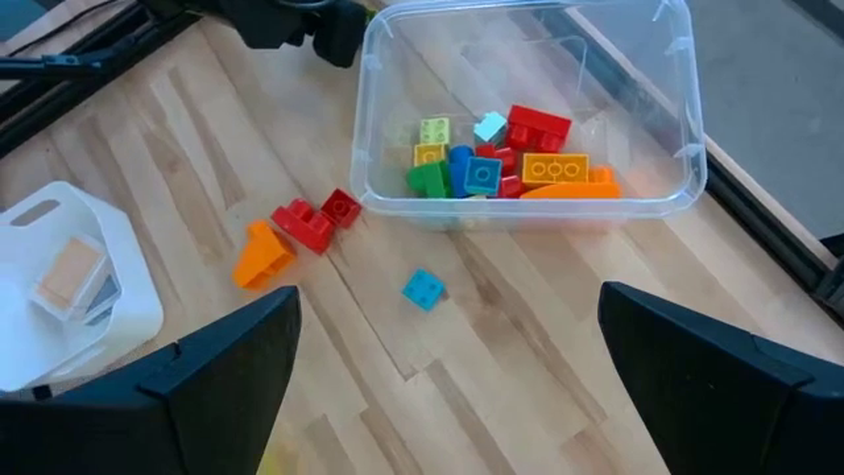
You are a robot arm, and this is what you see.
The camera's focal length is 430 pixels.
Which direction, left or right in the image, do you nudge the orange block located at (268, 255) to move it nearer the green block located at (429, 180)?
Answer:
right
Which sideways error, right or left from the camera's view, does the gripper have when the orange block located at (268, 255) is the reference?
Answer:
right
